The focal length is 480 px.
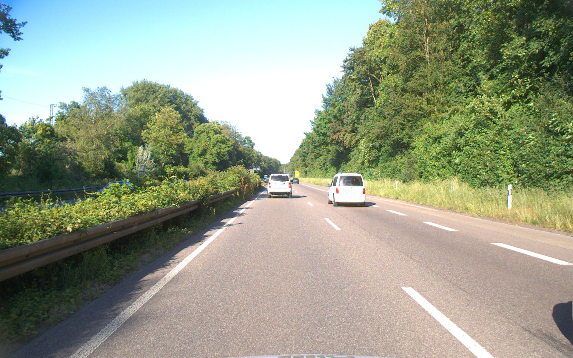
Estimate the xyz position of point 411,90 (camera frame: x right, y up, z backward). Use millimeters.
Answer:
(11487, 7788, -45854)

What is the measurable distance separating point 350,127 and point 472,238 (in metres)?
66.7

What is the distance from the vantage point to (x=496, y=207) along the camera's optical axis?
19451 mm

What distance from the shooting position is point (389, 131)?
45.2 meters

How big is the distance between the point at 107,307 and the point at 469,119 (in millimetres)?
24931

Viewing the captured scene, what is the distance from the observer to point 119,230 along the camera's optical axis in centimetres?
839

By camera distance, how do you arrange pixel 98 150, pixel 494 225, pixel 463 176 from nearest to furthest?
1. pixel 494 225
2. pixel 463 176
3. pixel 98 150

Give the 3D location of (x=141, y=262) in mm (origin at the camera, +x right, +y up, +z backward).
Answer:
(-2511, -1384, -8083)

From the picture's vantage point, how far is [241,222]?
53.6 ft

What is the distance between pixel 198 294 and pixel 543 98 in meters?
21.7

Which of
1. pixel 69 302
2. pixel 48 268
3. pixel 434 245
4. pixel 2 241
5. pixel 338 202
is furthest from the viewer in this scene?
pixel 338 202

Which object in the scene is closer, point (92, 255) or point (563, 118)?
point (92, 255)

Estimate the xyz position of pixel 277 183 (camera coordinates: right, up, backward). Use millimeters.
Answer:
(-1018, -480, -34512)

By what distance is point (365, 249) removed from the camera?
10.5m

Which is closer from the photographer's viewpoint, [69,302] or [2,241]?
[2,241]

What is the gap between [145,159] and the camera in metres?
75.0

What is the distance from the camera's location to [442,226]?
51.5ft

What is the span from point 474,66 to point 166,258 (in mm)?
31164

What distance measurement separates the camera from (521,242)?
12.0 m

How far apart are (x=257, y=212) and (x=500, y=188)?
12.4 metres

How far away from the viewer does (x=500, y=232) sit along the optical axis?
46.9 feet

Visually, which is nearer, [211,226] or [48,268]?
[48,268]

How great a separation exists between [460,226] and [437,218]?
282 centimetres
